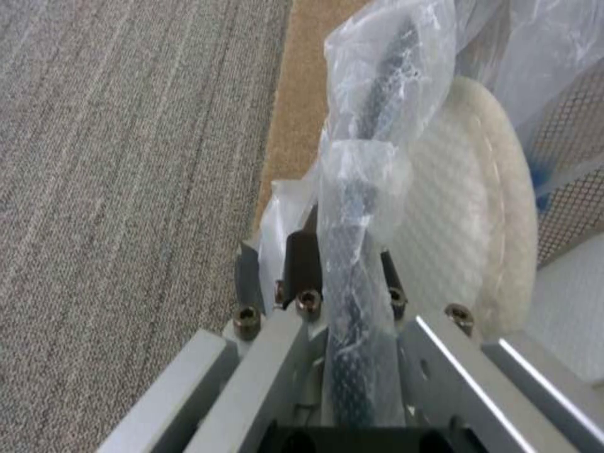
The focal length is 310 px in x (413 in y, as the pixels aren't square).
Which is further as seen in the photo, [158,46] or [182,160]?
[158,46]

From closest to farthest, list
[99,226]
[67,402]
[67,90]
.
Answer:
[67,402] → [99,226] → [67,90]

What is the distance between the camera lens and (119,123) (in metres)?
0.45

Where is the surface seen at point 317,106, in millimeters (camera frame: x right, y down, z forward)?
(26, -150, 506)

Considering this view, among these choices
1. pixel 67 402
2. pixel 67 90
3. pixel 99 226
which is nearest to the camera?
pixel 67 402

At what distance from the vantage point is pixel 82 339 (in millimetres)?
354

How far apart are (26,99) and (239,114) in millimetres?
311

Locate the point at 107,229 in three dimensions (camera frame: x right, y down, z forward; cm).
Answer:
(-25.5, 0.3, 39.9)

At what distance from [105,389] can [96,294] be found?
87mm

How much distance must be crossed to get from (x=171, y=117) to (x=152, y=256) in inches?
6.71

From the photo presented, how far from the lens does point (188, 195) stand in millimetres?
430

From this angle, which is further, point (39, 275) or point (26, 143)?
point (26, 143)

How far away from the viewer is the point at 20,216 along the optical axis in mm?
390

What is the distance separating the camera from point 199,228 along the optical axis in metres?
0.42

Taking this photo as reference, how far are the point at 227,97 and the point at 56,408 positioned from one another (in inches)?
14.88

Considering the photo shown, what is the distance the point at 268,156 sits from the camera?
46.1 cm

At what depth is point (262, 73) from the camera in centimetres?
52.2

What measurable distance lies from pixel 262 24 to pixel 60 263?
0.43m

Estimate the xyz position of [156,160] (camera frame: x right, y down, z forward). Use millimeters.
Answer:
(-209, -72, 441)

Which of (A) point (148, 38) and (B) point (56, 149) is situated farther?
(A) point (148, 38)

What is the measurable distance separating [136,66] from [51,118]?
0.14 meters

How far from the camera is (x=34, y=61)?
0.47 m

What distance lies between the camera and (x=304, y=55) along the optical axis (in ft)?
1.79
